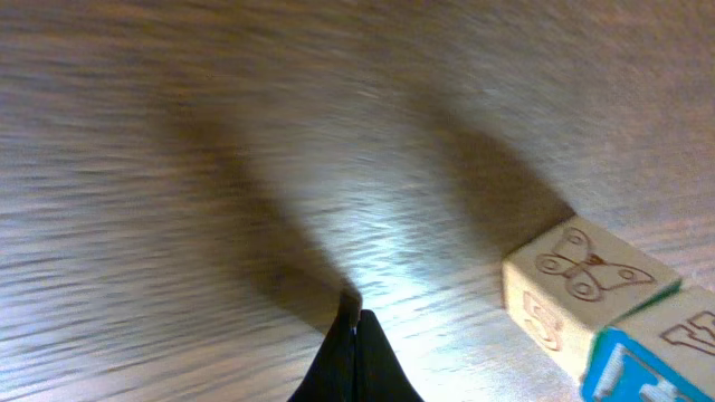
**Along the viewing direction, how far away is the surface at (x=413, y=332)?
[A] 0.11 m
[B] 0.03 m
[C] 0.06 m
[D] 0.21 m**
A

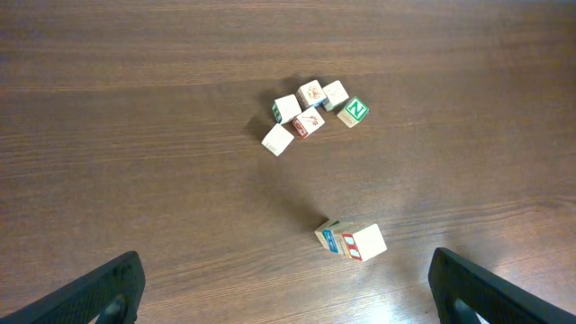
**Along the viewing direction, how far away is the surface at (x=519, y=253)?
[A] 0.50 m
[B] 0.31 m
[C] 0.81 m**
A

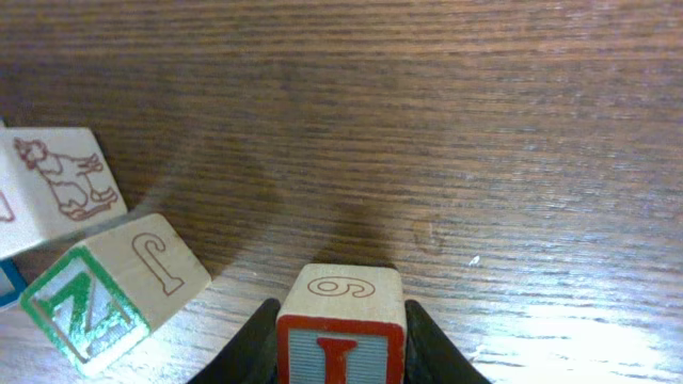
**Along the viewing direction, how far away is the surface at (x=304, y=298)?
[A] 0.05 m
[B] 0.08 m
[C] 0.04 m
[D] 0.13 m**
B

